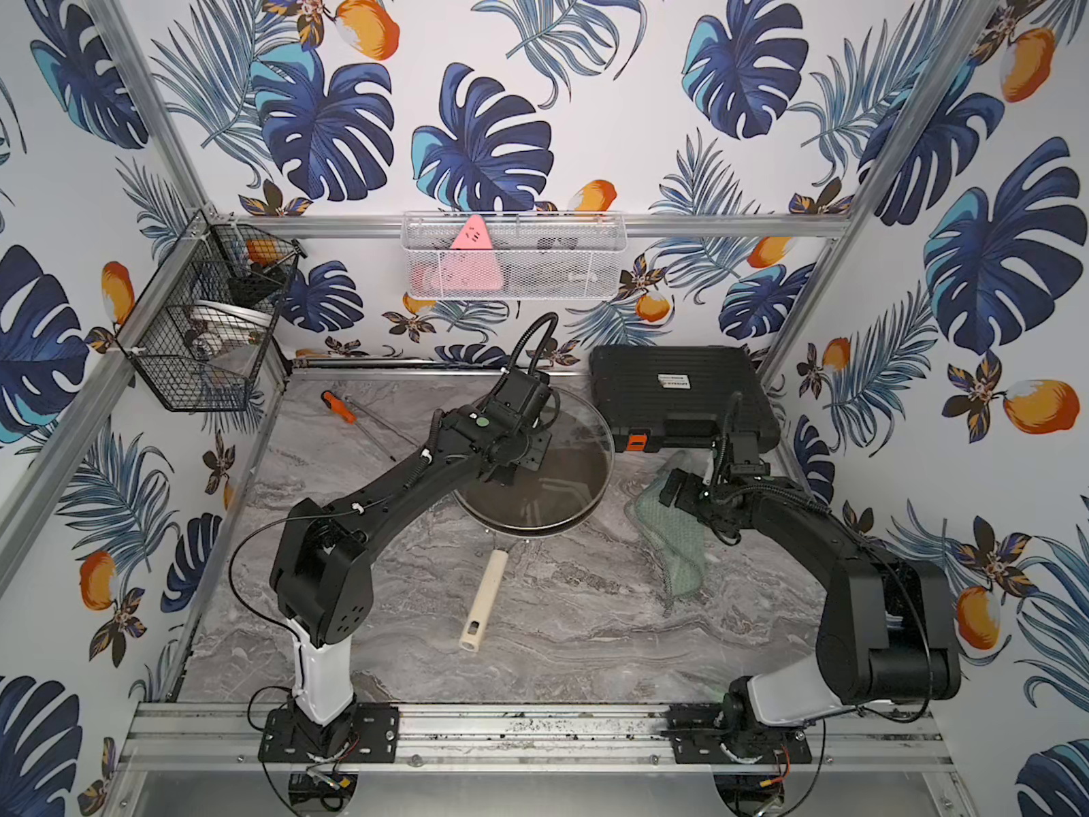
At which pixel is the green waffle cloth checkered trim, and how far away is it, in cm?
(677, 538), 94.4 cm
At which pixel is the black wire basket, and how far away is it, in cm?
(198, 337), 85.2 cm
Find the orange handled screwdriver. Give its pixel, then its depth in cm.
(329, 398), 116.1 cm
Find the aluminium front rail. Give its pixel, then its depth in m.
(162, 733), 0.775 m
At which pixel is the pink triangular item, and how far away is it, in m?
(470, 264), 0.934 m
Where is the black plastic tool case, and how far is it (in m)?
(658, 396), 1.113 m
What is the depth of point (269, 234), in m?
0.95
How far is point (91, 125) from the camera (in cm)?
69.9
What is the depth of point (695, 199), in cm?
93.0
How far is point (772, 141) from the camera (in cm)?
84.9
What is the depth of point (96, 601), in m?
0.70
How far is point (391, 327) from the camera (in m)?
1.19
